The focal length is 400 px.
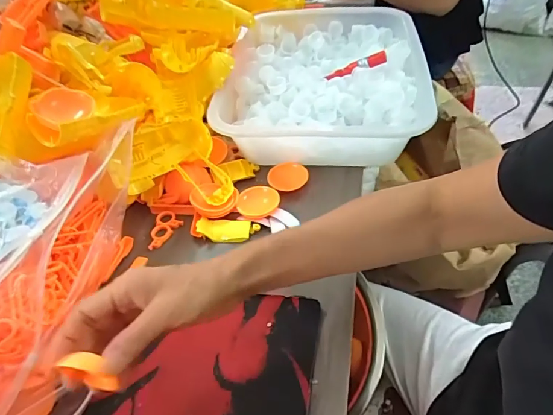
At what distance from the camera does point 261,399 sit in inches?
15.81

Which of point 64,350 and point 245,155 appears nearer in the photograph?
point 64,350

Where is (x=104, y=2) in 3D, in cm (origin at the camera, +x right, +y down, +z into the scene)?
(-27.7, -33.2, 64.7)

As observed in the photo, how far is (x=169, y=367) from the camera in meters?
0.388

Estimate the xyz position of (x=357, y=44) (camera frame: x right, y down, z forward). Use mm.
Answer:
(143, -287, 697)

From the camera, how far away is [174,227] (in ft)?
1.688

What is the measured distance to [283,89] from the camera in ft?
1.942

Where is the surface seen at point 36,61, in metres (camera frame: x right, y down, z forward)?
(-0.340, -0.207, 0.570)

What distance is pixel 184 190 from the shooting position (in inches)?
20.52

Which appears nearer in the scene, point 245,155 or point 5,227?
point 5,227

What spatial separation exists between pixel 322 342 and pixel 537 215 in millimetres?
221

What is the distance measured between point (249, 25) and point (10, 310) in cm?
53.6

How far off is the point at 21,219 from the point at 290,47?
537 millimetres

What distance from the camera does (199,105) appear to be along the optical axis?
1.821 ft

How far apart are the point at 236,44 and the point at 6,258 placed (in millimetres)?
467

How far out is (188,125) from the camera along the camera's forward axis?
0.522m

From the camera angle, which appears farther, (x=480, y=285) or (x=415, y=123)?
(x=480, y=285)

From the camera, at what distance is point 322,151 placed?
0.520 metres

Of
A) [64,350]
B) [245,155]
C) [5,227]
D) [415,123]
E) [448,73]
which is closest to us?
[64,350]

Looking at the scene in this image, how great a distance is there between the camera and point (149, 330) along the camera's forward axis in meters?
0.291

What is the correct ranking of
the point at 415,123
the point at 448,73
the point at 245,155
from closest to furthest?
1. the point at 415,123
2. the point at 245,155
3. the point at 448,73

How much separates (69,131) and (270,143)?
229mm

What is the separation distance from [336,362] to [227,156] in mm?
330
